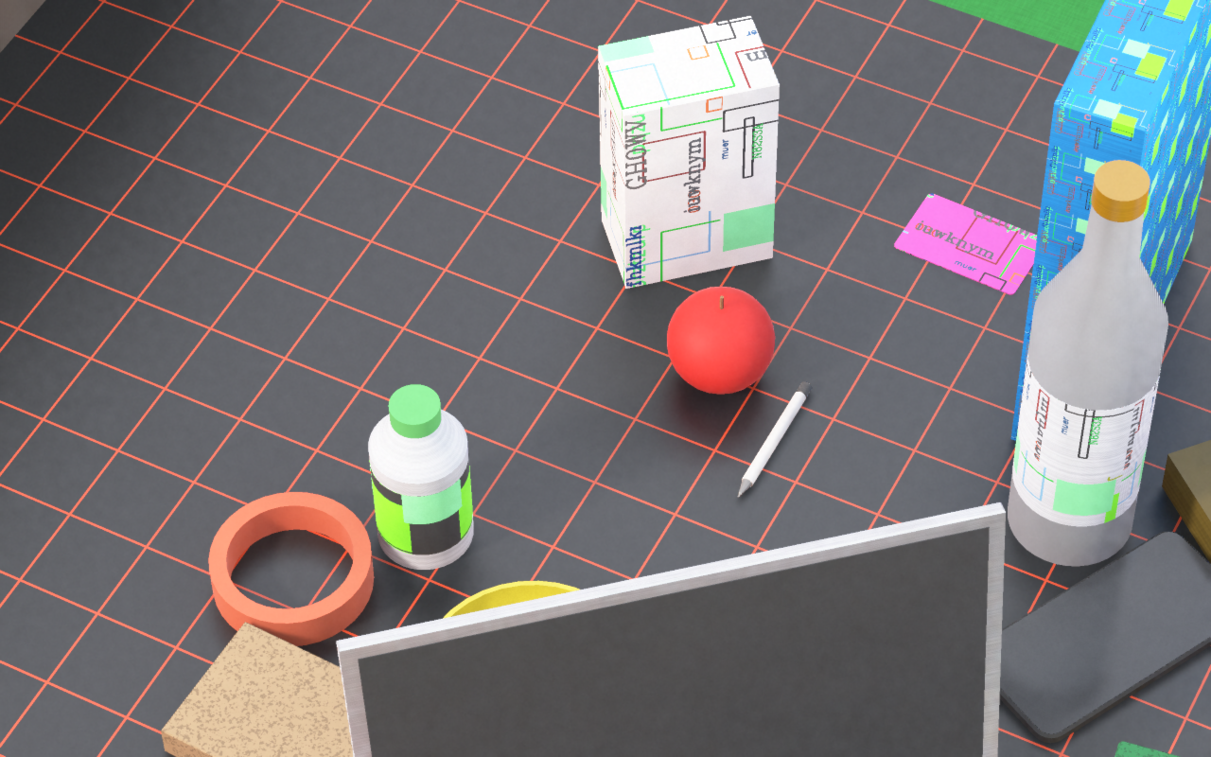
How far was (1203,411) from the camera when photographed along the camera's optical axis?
6.968 ft

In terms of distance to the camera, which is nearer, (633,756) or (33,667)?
(633,756)

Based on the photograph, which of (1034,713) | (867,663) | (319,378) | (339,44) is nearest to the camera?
(867,663)

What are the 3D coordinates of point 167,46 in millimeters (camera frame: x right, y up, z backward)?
(-299, 227, -2336)

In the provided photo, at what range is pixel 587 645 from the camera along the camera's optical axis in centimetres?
178.4

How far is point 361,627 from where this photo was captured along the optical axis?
2028mm

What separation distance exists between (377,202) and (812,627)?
0.56 meters

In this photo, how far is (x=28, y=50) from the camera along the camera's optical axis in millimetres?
2335

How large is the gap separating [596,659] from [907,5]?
2.373 feet

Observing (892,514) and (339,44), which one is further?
(339,44)

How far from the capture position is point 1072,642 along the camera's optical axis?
2005 mm

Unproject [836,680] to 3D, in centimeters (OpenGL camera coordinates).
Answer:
(12.5, -16.3, -184.7)

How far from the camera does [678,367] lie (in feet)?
6.93

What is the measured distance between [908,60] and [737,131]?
0.840 feet

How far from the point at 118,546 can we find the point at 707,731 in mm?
423

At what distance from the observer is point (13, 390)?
2.15 metres

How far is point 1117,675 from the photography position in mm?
1990

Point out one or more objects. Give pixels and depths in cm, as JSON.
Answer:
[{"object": "phone", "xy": [1107, 637], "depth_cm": 200.7}, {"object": "box", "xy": [688, 150], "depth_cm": 210.7}]
